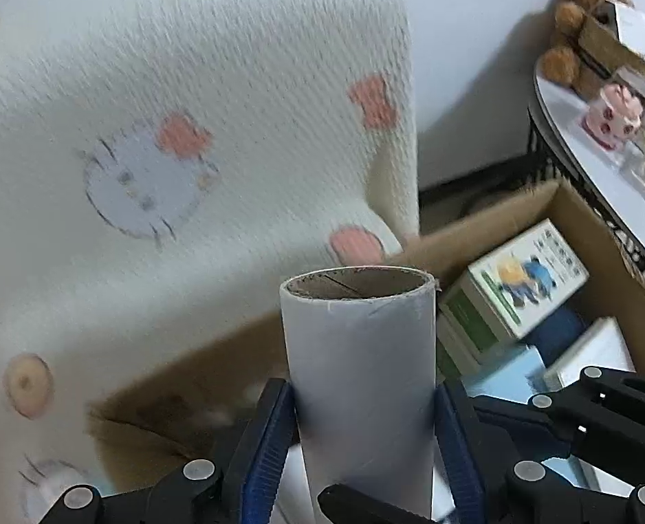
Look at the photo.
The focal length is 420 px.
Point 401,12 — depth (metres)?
The depth is 0.288m.

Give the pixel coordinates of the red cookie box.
This photo doesn't show any red cookie box.

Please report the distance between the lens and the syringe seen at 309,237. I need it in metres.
I can't spot any syringe.

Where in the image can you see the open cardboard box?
579,217

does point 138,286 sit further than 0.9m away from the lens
No

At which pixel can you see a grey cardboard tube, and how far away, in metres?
362,368, 0.101m

